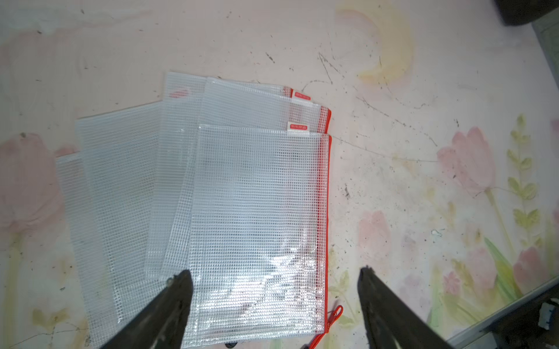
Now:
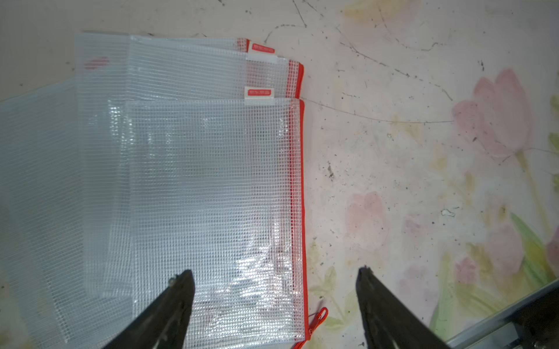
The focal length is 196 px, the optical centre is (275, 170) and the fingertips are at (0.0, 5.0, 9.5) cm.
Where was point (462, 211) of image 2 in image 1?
[447, 232]
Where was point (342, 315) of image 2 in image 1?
[353, 314]
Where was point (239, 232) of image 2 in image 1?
[275, 234]
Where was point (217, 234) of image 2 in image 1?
[258, 234]
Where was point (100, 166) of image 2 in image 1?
[171, 171]
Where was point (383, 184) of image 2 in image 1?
[386, 205]
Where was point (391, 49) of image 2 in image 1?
[392, 105]
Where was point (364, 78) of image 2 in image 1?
[372, 123]
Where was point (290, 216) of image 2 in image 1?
[316, 224]
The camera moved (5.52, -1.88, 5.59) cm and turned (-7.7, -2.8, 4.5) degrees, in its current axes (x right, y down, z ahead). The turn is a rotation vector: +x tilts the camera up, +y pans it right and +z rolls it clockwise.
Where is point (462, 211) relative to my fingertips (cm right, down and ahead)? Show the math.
Same point in image 1: (447, 232)
Lens distortion: small, but non-square pixels can throw off triangulation
Depth by eye ≈ 23.4 cm
Right of the camera ≈ 22.4 cm
Down from the camera ≈ 4.7 cm
From the fingertips = (right, down, depth) - fingertips = (22.4, 4.7, 23.4) - (0.0, 5.0, 9.5) = (22.4, -0.3, 13.9) cm
Between the fingers? no
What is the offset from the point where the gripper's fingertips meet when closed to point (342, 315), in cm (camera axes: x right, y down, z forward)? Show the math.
Same point in image 1: (353, 314)
Lens distortion: small
With the camera's turn undone = (353, 314) rotated by (7.7, 2.8, -4.5) degrees = (367, 273)
Parallax in y = 273 - 315 = -42 px
Pixels from centre = 273 - 170 = 103 px
Depth = (focal length × move down - pixels from centre × move ahead) / parallax = (196 × (-1.88) - 103 × 5.59) / (-42) = (-368.48 - 575.77) / (-42) = -944.25 / (-42) = 22.5 cm
Right of the camera ≈ 7.7 cm
Down from the camera ≈ 15.7 cm
From the fingertips = (right, down, depth) - fingertips = (7.7, 15.7, 22.5) - (0.0, 5.0, 9.5) = (7.7, 10.7, 13.0) cm
Between the fingers? no
